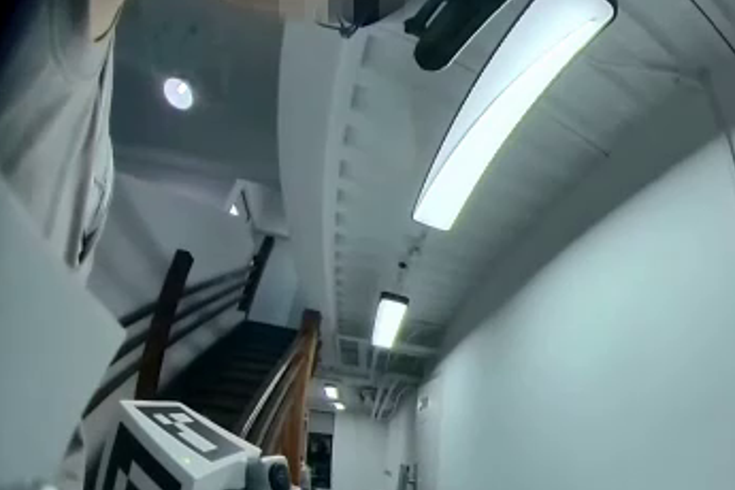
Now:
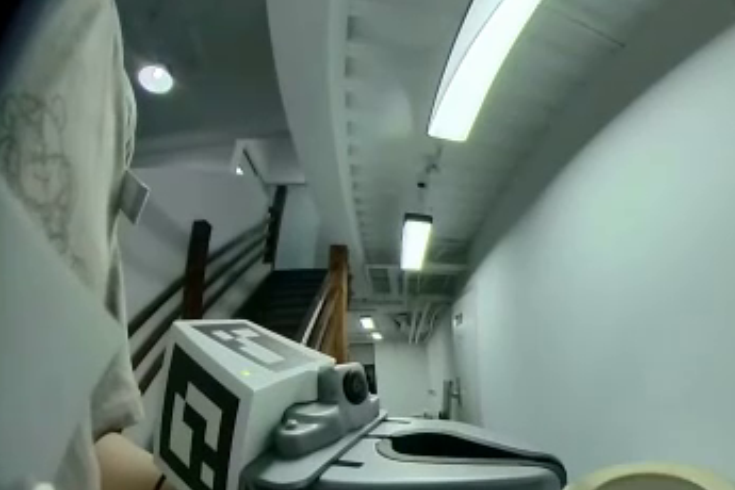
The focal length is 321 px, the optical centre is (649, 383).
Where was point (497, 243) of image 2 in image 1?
[471, 332]
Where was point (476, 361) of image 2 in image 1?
[437, 447]
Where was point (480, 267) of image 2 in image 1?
[451, 353]
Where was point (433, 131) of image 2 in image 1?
[418, 216]
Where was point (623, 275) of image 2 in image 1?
[594, 381]
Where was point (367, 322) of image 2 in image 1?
[331, 391]
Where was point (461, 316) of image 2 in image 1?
[426, 399]
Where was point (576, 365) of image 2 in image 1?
[541, 469]
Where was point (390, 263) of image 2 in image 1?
[362, 336]
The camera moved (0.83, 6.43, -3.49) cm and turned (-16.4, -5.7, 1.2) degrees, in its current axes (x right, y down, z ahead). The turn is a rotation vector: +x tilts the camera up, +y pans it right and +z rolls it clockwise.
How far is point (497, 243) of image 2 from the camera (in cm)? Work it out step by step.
In image 1: (471, 332)
Lens distortion: too large to triangulate
Depth ≈ 223.8 cm
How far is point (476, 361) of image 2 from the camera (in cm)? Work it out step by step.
In image 1: (437, 447)
Lens distortion: too large to triangulate
Depth ≈ 287.5 cm
